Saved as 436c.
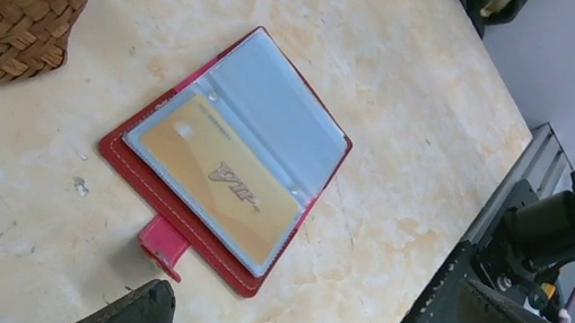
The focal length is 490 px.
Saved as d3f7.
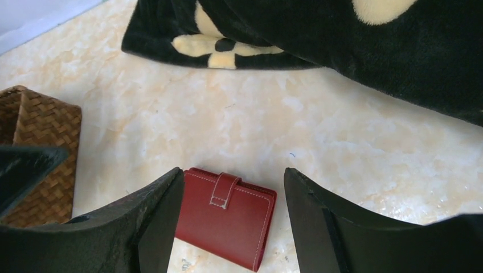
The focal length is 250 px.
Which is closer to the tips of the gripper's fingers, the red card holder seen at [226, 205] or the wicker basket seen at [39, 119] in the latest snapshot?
red card holder
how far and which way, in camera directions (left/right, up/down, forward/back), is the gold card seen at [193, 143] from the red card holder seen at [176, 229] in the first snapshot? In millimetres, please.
right: 5 / up: 44 / forward: 14
